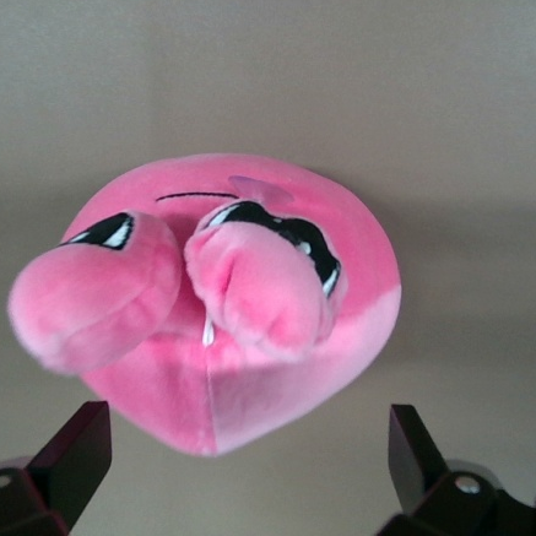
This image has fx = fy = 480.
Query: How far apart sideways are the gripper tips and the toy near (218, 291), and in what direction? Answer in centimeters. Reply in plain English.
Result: Close to 0.9 cm to the left.
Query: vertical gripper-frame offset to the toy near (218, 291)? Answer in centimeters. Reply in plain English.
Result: Approximately 4.8 cm up.
